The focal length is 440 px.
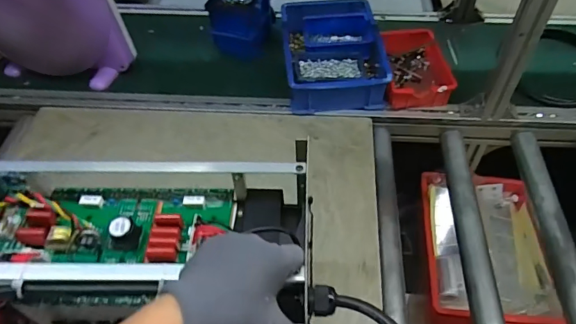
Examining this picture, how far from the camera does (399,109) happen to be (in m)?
0.92

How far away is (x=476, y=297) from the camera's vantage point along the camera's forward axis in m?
0.70

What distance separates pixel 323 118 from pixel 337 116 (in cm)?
2.9

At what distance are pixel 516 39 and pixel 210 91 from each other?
0.65m

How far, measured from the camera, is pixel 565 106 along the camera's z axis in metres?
0.89

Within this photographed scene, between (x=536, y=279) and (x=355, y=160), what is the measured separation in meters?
0.43

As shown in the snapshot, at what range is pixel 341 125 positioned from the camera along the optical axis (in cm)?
92.1

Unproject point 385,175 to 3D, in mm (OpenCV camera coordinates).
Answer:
(184, 25, 822)

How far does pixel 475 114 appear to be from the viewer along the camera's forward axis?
88.5cm

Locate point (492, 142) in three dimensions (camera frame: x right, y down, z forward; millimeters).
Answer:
(451, -44, 947)

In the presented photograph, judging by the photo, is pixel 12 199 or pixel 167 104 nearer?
pixel 12 199

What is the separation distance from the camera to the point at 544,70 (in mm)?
1005

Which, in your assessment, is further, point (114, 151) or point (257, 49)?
point (257, 49)

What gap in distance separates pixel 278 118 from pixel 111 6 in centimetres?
41.3

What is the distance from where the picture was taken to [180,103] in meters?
0.97

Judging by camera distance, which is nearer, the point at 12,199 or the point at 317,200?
the point at 12,199

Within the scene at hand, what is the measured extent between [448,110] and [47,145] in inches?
31.92

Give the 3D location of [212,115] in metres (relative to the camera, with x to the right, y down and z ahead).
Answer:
(-0.153, -0.096, 0.901)

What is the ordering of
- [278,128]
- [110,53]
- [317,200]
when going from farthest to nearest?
[110,53], [278,128], [317,200]

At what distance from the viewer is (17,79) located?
105.6cm

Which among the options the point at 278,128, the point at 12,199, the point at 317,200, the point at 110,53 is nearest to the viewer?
the point at 12,199

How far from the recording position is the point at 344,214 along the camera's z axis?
779mm

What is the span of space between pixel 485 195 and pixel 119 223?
868mm
